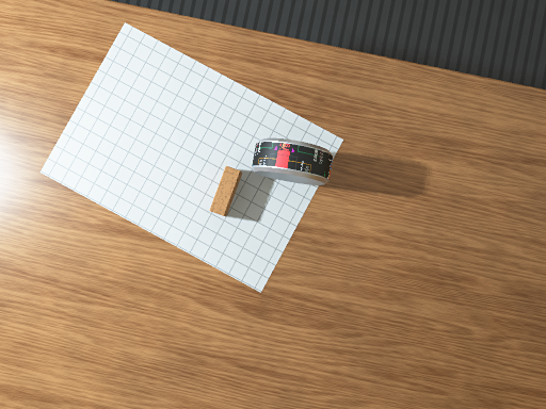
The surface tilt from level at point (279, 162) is 18 degrees.
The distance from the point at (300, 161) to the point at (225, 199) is 10 centimetres.
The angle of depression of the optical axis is 88 degrees.
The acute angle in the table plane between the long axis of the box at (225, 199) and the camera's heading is 20 degrees.
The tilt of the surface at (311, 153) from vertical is 65 degrees.
